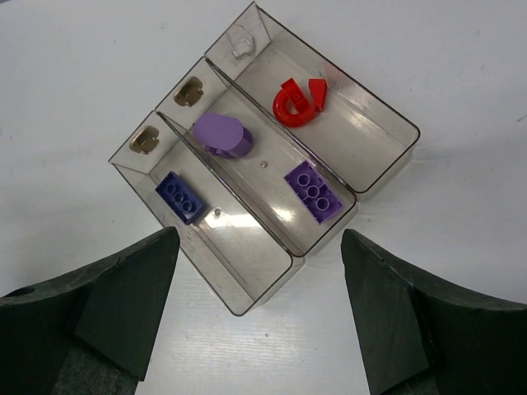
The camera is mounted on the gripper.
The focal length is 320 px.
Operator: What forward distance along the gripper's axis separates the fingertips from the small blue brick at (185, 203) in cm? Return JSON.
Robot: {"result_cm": 15.7}
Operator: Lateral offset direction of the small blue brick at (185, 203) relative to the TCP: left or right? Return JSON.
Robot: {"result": "left"}
